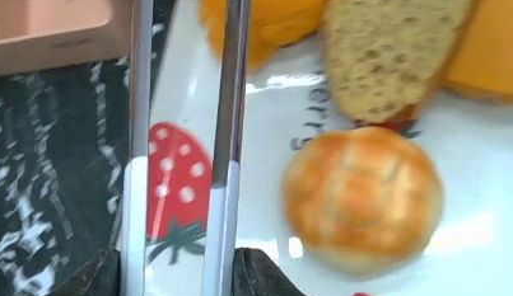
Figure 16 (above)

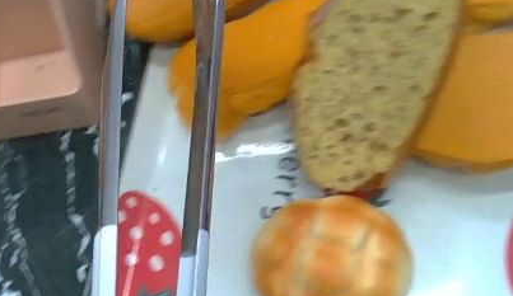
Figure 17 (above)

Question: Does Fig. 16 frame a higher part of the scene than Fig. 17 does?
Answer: No

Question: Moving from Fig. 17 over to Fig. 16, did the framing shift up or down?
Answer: Down

